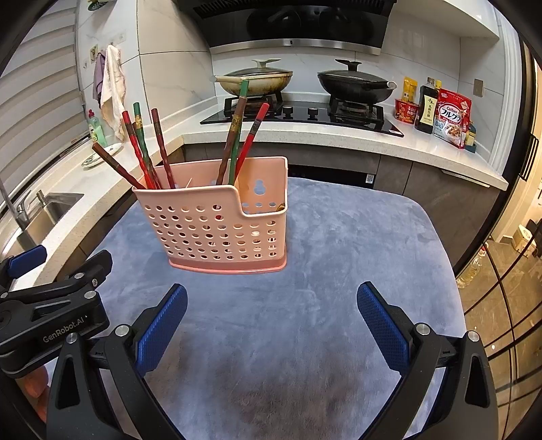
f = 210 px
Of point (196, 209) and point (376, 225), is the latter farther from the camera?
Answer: Yes.
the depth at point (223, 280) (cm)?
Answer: 29.1
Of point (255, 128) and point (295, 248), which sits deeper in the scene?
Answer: point (295, 248)
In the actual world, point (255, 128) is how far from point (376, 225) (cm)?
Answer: 28.0
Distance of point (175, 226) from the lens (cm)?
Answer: 24.2
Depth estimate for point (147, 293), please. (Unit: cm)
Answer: 26.7
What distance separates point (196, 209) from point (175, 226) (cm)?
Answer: 4.6
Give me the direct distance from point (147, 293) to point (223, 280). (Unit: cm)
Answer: 12.4
